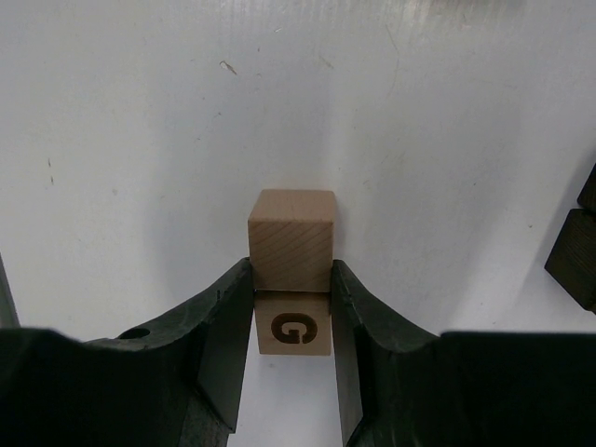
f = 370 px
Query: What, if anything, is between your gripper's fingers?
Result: A tan block is between my gripper's fingers.
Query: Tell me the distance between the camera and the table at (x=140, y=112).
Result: 142 mm
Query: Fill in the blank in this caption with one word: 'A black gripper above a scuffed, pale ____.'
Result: surface
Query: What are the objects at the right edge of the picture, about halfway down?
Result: Dark, blocky objects
